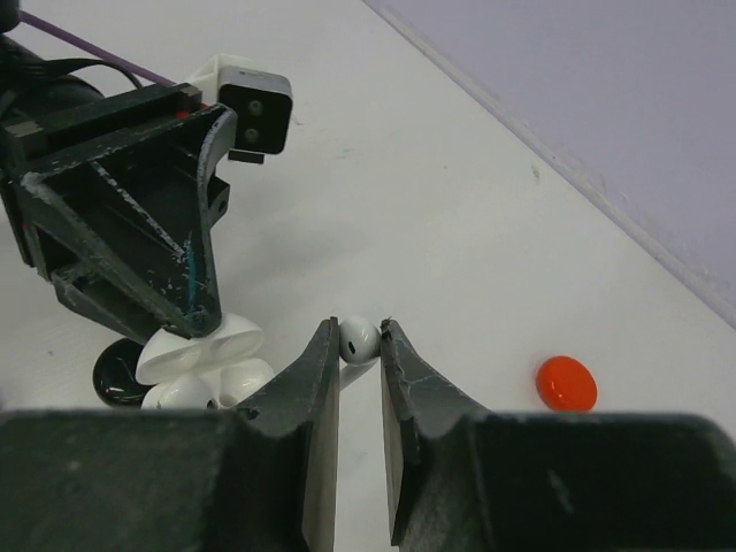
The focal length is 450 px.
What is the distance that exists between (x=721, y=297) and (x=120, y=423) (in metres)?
0.605

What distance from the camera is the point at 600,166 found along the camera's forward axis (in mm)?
525

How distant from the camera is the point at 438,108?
565 millimetres

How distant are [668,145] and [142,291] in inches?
20.48

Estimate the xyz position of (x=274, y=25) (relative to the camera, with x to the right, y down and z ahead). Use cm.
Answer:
(-12.0, -32.3, 57.1)

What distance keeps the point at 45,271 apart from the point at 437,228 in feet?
1.085

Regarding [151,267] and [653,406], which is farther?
[653,406]

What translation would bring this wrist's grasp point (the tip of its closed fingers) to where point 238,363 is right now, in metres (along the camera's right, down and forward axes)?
(-0.047, 0.016, 0.019)

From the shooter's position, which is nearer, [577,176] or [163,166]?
[163,166]

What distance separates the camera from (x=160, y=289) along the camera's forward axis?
0.518 ft

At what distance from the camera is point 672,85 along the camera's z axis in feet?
1.448

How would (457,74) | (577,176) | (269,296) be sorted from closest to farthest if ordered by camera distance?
(269,296) < (577,176) < (457,74)

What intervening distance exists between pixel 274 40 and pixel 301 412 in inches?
22.81

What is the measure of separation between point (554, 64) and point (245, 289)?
1.435 feet

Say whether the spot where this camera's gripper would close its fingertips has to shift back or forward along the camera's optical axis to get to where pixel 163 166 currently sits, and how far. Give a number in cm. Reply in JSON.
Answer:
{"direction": "forward", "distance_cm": 4.4}

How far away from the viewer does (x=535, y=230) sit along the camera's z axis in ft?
1.575

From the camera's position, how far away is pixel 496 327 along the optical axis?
1.276ft

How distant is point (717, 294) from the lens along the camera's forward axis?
1.593 feet

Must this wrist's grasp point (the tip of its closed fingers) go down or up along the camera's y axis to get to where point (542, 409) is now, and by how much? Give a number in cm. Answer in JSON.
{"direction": "down", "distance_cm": 8.8}

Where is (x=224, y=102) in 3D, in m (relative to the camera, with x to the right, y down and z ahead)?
(-0.078, -0.095, 0.244)

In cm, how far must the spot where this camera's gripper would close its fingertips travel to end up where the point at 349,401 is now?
18.0

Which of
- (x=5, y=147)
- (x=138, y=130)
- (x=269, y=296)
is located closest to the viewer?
(x=5, y=147)

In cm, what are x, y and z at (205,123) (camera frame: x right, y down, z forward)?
(-7.6, -7.1, 20.7)

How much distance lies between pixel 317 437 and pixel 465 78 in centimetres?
63.3

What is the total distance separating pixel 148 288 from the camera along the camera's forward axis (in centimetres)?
15.5

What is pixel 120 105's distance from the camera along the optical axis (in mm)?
188

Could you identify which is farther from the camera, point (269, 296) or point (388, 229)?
point (388, 229)
